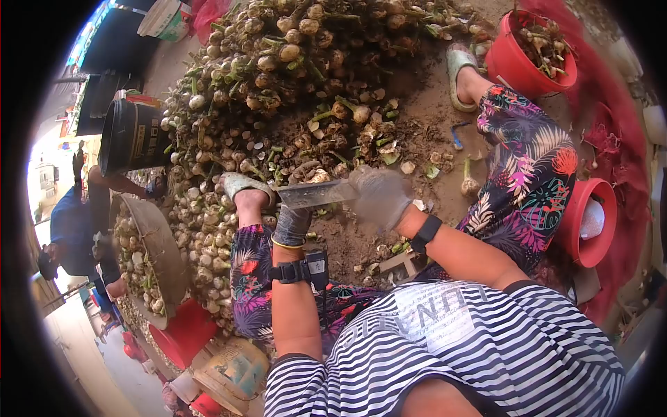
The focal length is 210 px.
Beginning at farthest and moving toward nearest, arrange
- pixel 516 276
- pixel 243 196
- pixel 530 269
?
pixel 243 196, pixel 530 269, pixel 516 276

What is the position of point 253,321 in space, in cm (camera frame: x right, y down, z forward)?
(-22.7, 24.3, 40.8)

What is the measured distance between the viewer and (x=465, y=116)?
541 millimetres

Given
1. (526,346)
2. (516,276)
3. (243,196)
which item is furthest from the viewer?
(243,196)

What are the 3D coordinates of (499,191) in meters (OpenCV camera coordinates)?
(0.234, -0.037, 0.282)

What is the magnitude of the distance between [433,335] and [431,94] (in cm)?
62.1

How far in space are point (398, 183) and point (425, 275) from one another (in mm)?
213

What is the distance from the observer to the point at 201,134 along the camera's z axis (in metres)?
0.56

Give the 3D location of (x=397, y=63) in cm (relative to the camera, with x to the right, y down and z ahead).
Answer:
(13.5, -46.3, 52.6)

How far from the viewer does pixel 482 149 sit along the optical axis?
0.55 metres

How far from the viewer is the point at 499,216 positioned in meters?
0.27

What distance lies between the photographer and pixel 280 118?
2.119ft

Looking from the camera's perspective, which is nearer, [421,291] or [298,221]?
[421,291]

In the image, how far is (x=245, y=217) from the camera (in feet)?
1.94

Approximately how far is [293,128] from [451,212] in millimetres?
570

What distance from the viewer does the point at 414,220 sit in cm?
32.3

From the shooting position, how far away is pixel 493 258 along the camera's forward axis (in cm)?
27.4

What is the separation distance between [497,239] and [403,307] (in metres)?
0.18

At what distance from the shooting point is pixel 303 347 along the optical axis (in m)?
0.29

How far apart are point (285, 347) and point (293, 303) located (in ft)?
0.26

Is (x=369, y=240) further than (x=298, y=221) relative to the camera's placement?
Yes

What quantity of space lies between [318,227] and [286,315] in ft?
1.31

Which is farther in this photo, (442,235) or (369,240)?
(369,240)
